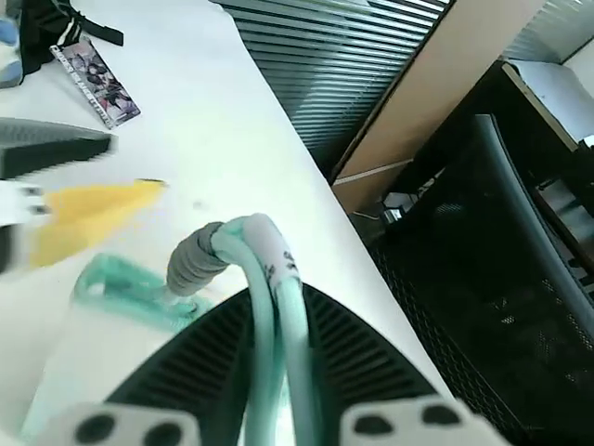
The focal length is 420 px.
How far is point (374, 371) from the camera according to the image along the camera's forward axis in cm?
9.4

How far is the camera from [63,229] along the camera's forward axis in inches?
7.20

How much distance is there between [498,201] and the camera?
505 mm

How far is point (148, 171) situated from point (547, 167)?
1.284 meters

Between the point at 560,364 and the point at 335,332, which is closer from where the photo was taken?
the point at 335,332

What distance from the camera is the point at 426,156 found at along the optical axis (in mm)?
1525

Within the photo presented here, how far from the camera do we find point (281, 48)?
878mm

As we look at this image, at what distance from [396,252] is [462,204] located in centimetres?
19.8

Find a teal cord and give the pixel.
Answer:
(264, 265)

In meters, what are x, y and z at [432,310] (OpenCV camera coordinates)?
(0.210, 0.144, 0.692)

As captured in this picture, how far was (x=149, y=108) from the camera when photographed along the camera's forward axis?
20.37 inches

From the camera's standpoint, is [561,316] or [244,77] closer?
[561,316]

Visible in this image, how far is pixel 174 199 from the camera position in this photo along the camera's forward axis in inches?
18.54

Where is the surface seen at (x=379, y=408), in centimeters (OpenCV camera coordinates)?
(1.4, 3.5, 8.0)

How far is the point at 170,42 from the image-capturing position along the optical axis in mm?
592

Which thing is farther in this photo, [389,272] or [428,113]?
[428,113]

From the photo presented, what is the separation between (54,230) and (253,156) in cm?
39.8

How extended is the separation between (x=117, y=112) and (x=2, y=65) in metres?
0.114
